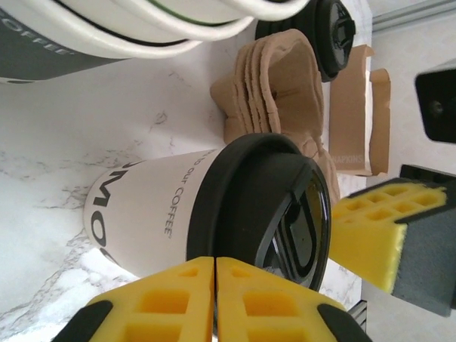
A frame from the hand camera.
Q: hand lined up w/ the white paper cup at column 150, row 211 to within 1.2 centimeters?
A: no
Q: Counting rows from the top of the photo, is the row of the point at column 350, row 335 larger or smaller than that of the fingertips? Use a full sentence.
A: The row number is larger for the point at column 350, row 335.
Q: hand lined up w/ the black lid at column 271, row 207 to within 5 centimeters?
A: yes
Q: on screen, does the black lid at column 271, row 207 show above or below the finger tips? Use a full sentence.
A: The black lid at column 271, row 207 appears above the finger tips in the 2D image.
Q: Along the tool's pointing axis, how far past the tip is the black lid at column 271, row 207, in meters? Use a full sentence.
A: Along where the gripper points, the separation between its tips and the black lid at column 271, row 207 is 0.010 meters.
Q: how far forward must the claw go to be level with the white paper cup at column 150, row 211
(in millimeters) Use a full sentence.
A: The axial distance from the jaws to the white paper cup at column 150, row 211 is 29 millimeters.
